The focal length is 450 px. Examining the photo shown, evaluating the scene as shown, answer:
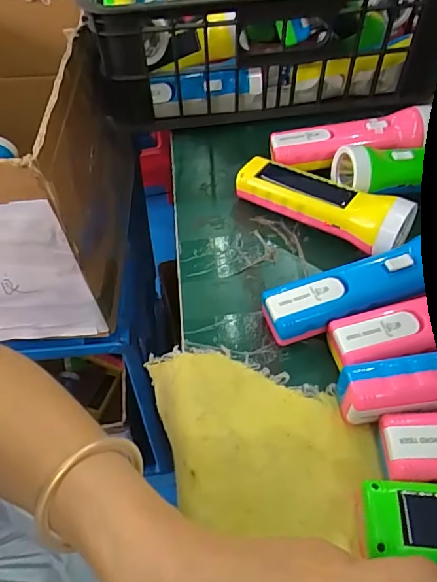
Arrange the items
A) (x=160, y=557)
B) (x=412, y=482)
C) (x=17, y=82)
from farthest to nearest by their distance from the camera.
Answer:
1. (x=17, y=82)
2. (x=412, y=482)
3. (x=160, y=557)

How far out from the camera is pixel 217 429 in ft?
1.025

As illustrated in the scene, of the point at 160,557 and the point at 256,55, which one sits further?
the point at 256,55

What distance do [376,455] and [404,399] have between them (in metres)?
0.043

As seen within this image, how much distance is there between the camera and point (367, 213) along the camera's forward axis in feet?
1.234

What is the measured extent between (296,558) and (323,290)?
203mm

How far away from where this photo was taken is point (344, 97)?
525mm

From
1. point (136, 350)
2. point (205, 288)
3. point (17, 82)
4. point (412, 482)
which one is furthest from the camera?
point (17, 82)

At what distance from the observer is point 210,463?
0.980 ft

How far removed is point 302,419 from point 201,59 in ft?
1.348

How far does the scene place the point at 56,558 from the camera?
1.079 feet

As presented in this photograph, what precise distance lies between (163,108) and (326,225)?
241mm

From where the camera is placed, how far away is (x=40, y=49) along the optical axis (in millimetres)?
622

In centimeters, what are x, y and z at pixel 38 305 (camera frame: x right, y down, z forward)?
(-19.9, 1.6, 50.4)

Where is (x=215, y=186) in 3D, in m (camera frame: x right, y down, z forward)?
(-0.003, -0.107, 0.465)

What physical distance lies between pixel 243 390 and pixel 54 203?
0.229 metres

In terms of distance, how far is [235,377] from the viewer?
0.336 m

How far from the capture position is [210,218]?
1.449 feet

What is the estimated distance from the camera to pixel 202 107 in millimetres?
514

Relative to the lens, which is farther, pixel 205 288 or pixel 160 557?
pixel 205 288

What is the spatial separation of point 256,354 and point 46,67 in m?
0.545

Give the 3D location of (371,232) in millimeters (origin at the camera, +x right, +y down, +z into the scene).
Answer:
(126, -48, 375)

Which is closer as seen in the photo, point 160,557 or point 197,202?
point 160,557
